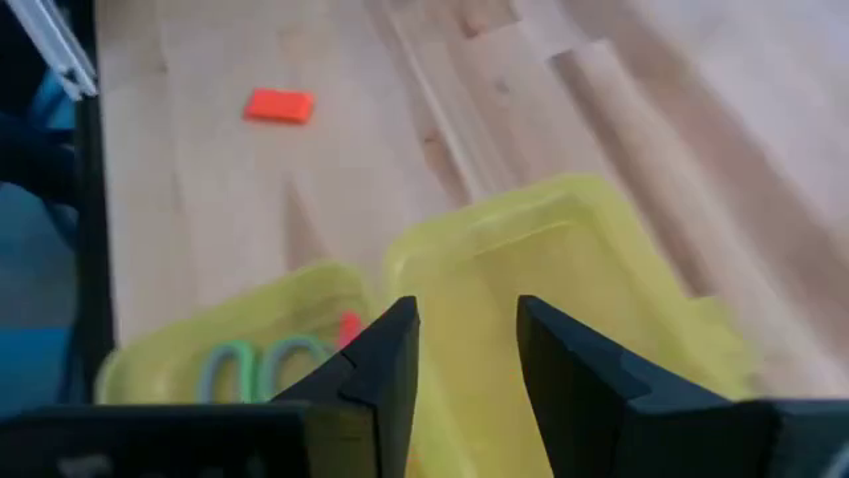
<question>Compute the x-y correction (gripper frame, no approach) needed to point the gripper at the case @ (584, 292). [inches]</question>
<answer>Right: 3 in, then down: 2 in</answer>
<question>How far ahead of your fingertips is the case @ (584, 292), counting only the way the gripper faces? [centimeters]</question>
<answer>Around 12 cm</answer>
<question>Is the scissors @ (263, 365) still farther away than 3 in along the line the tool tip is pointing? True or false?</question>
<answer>True</answer>
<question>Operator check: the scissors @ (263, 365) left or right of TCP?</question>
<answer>Left</answer>
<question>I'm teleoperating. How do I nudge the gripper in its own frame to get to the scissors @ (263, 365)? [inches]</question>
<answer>Left: 4 in, then down: 4 in, then forward: 4 in</answer>
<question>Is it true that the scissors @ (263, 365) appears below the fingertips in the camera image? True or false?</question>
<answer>True</answer>
